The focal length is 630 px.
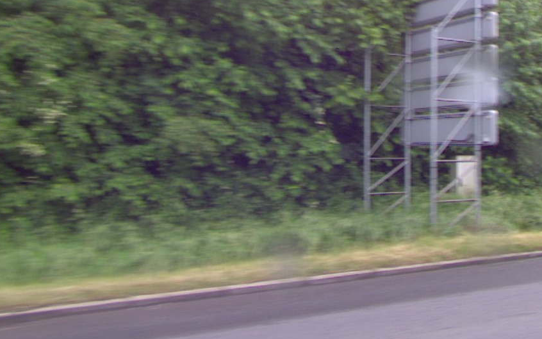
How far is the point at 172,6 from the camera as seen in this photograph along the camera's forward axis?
428 inches

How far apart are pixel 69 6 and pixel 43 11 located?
0.67 meters

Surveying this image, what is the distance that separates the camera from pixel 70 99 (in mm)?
9841

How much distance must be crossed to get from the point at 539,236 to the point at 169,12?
23.8 ft

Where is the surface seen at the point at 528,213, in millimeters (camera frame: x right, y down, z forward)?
(5154, 839, 12475)

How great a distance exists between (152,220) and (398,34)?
20.8ft

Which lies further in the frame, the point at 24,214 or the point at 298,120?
the point at 298,120

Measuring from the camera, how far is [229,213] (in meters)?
11.3

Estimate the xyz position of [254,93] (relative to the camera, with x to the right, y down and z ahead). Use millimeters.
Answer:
(-306, -1333, 11536)

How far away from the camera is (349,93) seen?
38.7 feet

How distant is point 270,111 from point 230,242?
361cm

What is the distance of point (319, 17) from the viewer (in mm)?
12026

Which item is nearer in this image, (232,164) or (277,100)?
(232,164)

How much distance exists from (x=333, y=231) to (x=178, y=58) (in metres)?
3.79

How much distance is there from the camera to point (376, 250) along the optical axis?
8.83 metres

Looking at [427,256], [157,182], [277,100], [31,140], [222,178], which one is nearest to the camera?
[427,256]

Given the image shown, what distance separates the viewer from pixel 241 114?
11.5 m

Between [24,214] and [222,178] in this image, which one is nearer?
[24,214]

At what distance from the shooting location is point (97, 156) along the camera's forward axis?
1059cm

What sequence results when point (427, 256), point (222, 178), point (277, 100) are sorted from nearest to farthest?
point (427, 256), point (222, 178), point (277, 100)

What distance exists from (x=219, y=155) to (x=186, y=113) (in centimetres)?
103

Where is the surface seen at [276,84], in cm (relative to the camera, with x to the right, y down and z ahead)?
(11, -156, 1199)

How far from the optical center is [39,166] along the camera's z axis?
9575 millimetres
